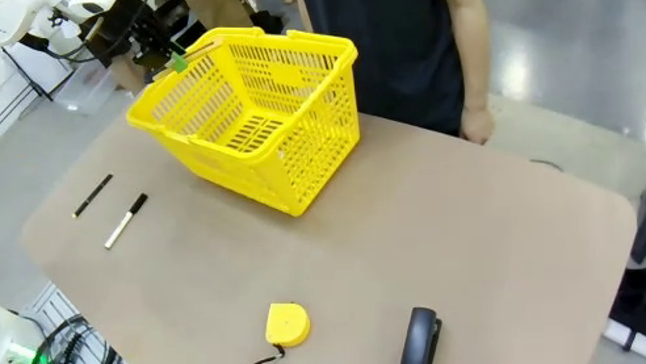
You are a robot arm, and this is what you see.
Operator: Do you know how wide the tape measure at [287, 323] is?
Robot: 0.062 m
